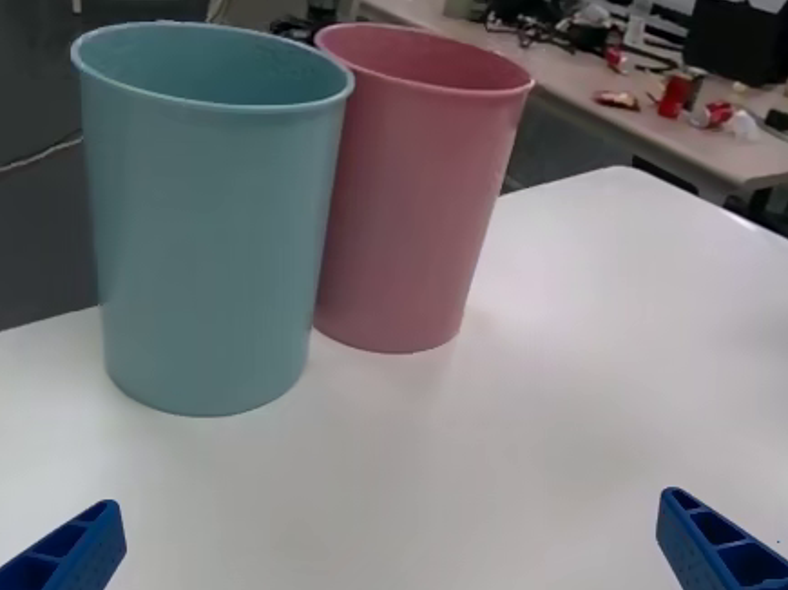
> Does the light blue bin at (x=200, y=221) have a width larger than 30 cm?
No
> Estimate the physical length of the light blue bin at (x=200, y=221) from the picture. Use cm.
Estimated 26.7 cm.
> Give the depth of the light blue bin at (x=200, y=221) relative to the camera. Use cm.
Somewhere near 39.9 cm.
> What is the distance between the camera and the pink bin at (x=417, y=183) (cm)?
Depth: 49.3 cm.
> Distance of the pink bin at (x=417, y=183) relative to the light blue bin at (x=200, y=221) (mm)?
Straight line: 161 mm.
